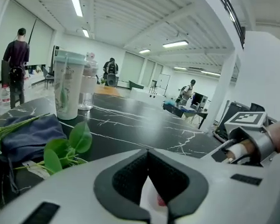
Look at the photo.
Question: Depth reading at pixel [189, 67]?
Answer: Approximately 4.85 metres

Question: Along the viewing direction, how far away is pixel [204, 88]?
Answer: Approximately 4.96 metres

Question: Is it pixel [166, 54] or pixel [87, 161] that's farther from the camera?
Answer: Pixel [166, 54]

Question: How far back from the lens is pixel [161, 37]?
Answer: Approximately 3.09 metres

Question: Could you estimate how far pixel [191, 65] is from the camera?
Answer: Approximately 4.70 metres

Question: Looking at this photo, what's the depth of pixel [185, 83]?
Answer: Approximately 5.76 metres

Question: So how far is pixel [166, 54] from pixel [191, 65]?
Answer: Approximately 1.68 metres

